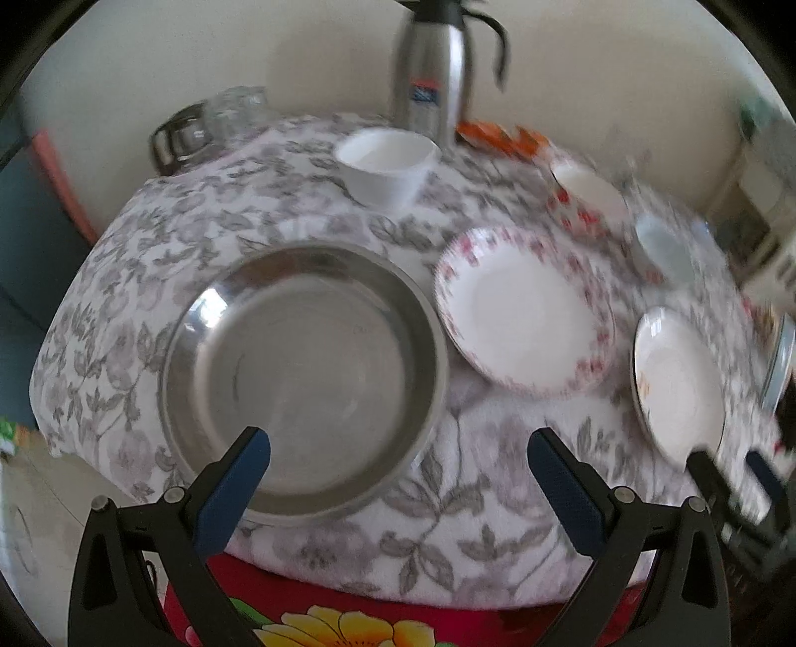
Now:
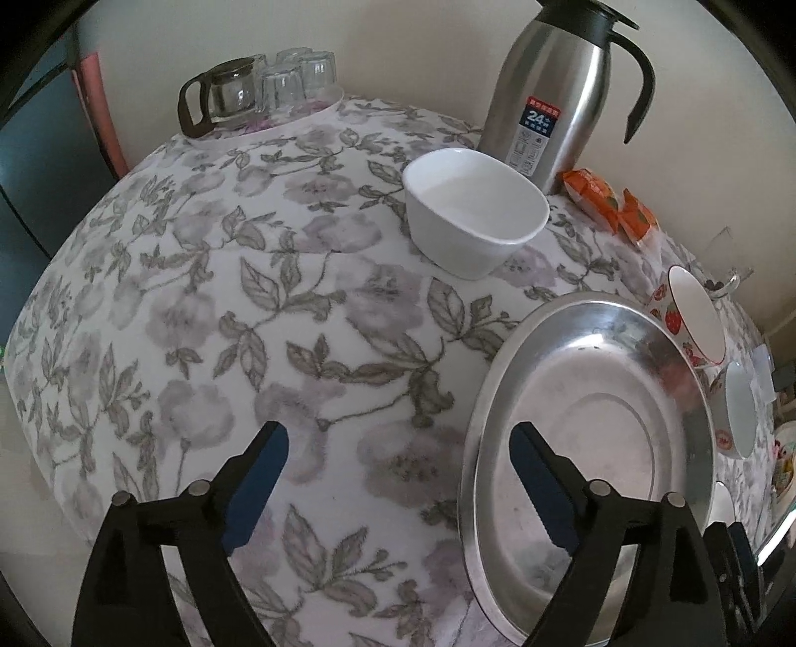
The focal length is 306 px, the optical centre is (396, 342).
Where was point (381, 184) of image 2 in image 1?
[323, 171]
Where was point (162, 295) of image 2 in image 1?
[181, 277]
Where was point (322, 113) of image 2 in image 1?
[266, 134]
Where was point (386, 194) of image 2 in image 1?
[327, 175]
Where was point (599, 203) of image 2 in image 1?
[492, 140]
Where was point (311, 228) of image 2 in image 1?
[281, 207]
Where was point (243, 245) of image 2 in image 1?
[234, 230]
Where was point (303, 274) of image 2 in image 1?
[283, 233]
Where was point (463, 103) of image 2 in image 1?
[374, 99]
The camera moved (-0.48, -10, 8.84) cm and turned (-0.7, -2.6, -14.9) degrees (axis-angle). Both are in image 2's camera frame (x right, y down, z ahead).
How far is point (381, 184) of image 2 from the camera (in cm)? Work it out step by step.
Match in image 1: (323, 171)
Lens distortion: too large to triangulate
Estimated depth: about 28.5 cm
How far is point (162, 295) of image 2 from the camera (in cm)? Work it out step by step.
Match in image 1: (181, 277)
Lens distortion: too large to triangulate
Estimated depth: about 20.8 cm
